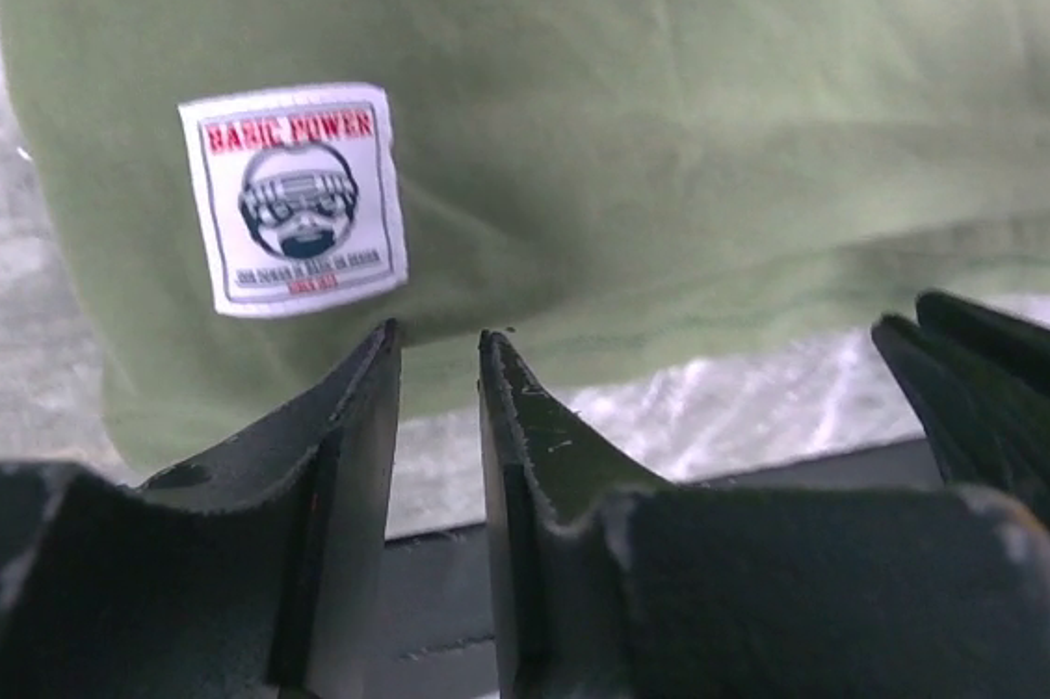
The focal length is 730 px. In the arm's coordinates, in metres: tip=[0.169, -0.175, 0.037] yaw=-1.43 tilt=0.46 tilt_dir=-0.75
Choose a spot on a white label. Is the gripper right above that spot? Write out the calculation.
White label: pixel (290, 164)
Going straight down, the gripper lands at: (397, 263)
Error right in the picture ~ -0.021 m
Error up in the picture ~ 0.035 m
Picture right, in the arm's axes = (cos(yaw), sin(yaw)) = (cos(-1.43), sin(-1.43)) = (0.140, -0.990)
Picture up, in the arm's axes = (-sin(yaw), cos(yaw)) = (0.990, 0.140)
Move = error right * picture right + error up * picture up = -0.021 * (0.140, -0.990) + 0.035 * (0.990, 0.140) = (0.032, 0.026) m
New position = tip + move = (0.169, -0.175) + (0.032, 0.026) = (0.201, -0.149) m
Distance to move = sqrt(0.032**2 + 0.026**2) = 0.041 m
Lined up (within 0.02 m)? 0.041 >= 0.02, so no
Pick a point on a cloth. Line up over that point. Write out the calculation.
Cloth: pixel (720, 67)
Going straight down, the gripper lands at: (397, 263)
Error right in the picture ~ 0.081 m
Error up in the picture ~ 0.039 m
Picture right, in the arm's axes = (cos(yaw), sin(yaw)) = (cos(-1.43), sin(-1.43)) = (0.140, -0.990)
Picture up, in the arm's axes = (-sin(yaw), cos(yaw)) = (0.990, 0.140)
Move = error right * picture right + error up * picture up = 0.081 * (0.140, -0.990) + 0.039 * (0.990, 0.140) = (0.050, -0.075) m
New position = tip + move = (0.169, -0.175) + (0.050, -0.075) = (0.219, -0.250) m
Distance to move = sqrt(0.050**2 + (-0.075)**2) = 0.090 m
Lined up already (within 0.02 m)? 0.090 >= 0.02, so no
